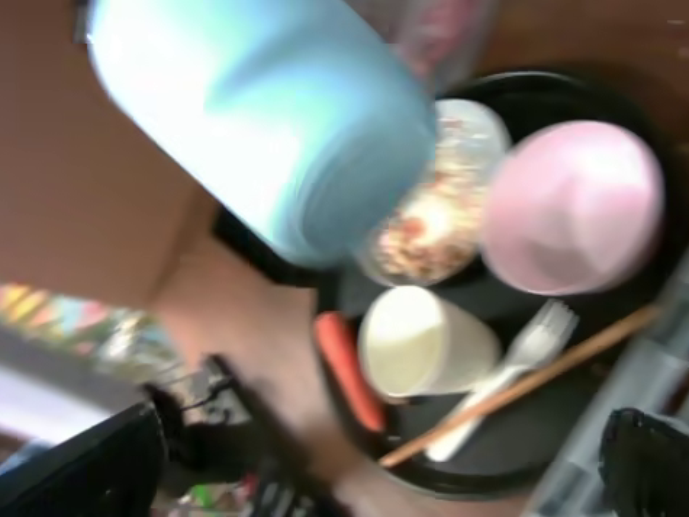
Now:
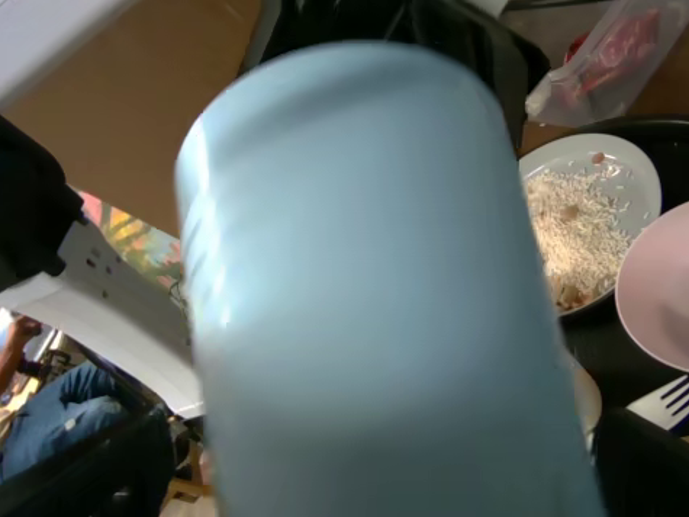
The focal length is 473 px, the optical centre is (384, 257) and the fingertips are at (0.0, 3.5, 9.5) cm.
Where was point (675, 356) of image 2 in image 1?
[544, 283]
